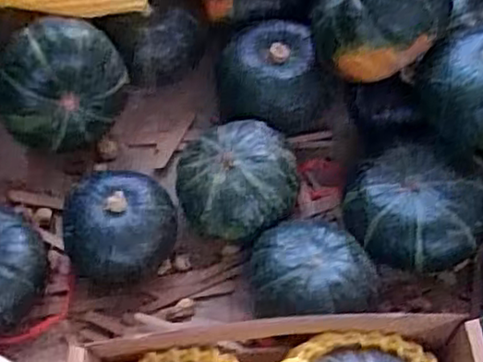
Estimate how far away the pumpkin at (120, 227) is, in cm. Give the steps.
Opposite edges: (62, 227), (178, 227)
True span: about 7.6 cm
Span in the image = 178 - 62 = 116 px
Focal length: about 690 px
Depth = focal length * true span / span in the image = 690 * 7.6 / 116 = 45.2 cm
